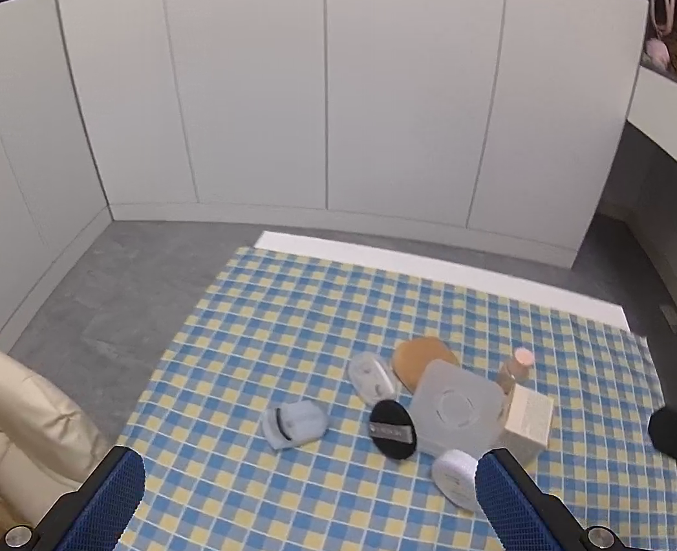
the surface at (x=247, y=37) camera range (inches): 38
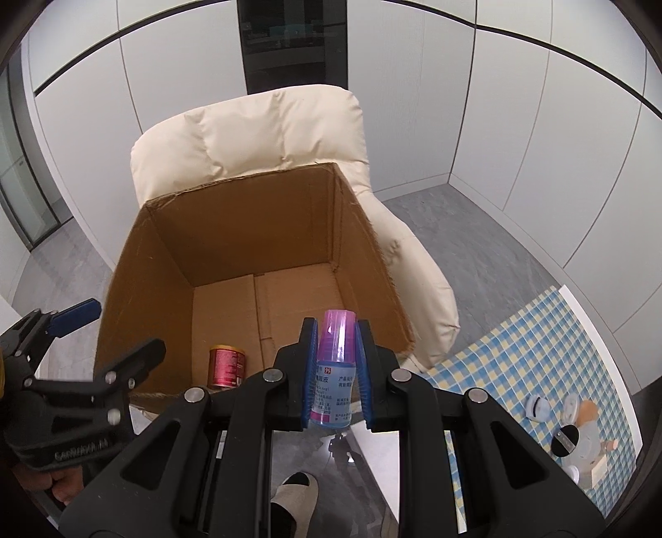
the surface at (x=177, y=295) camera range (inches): 15
